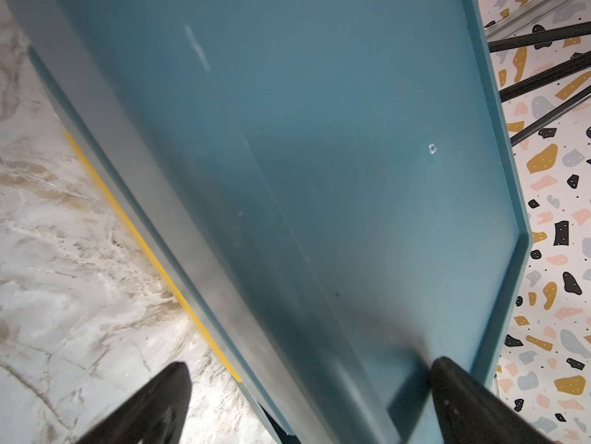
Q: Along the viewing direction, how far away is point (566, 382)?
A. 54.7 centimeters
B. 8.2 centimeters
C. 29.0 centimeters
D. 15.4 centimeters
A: A. 54.7 centimeters
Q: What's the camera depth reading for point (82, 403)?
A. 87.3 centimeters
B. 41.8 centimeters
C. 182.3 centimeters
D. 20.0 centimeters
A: D. 20.0 centimeters
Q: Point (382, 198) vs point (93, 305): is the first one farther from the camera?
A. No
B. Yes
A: A. No
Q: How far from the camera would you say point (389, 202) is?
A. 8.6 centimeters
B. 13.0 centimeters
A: A. 8.6 centimeters
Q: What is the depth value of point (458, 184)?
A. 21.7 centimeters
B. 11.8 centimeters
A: B. 11.8 centimeters
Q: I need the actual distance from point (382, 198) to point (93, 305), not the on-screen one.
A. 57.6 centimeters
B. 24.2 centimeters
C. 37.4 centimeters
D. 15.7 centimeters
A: B. 24.2 centimeters
